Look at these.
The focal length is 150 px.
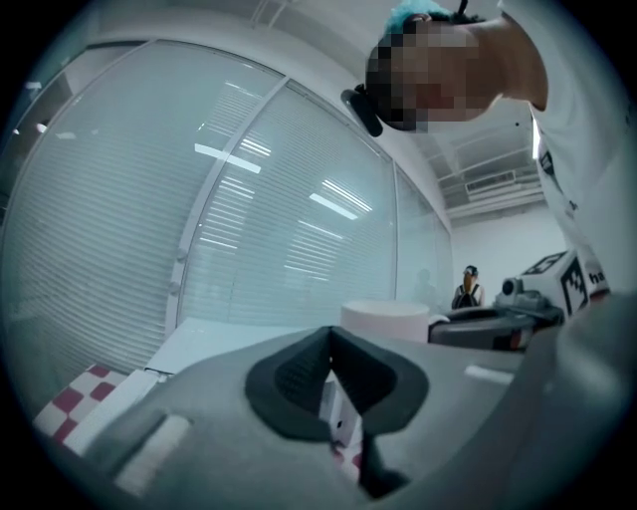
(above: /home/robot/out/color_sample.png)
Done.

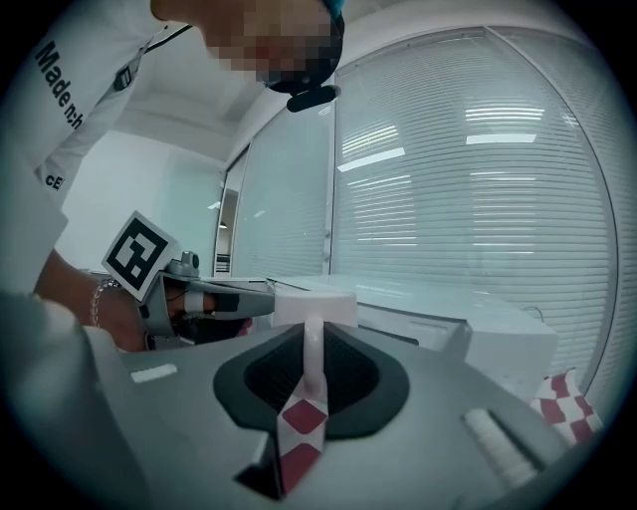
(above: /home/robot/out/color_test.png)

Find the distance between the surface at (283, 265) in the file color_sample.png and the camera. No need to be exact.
555 millimeters
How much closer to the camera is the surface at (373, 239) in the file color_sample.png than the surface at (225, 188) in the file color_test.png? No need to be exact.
1217 millimeters
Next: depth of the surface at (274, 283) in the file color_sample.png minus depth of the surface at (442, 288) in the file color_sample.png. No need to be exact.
-1402 millimeters
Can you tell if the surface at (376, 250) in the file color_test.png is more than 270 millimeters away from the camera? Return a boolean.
true
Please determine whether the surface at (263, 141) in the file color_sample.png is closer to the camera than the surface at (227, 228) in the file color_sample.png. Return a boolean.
false
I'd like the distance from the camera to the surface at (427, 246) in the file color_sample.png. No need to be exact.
1618 millimeters
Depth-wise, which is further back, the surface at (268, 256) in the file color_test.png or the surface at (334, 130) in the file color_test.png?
the surface at (268, 256) in the file color_test.png
